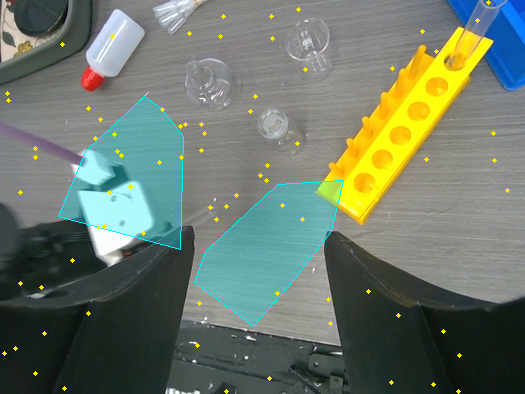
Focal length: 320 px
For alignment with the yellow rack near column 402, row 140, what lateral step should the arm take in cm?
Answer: right: 15.3 centimeters
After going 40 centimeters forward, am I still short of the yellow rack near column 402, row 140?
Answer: no
